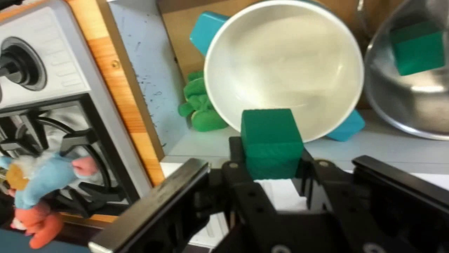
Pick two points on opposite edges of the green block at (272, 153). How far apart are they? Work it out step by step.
Physical size ≈ 4.4 cm
Edge pixels: (271, 109), (273, 179)
Size in pixels = √((273 - 271)² + (179 - 109)²) = 70 px
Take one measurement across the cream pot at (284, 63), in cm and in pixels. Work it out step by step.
Physical size ≈ 12.2 cm
Edge pixels: (206, 55), (363, 81)
Size in pixels = √((363 - 206)² + (81 - 55)²) = 159 px
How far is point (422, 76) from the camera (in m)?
0.212
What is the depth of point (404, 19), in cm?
18.9
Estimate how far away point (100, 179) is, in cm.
25.9
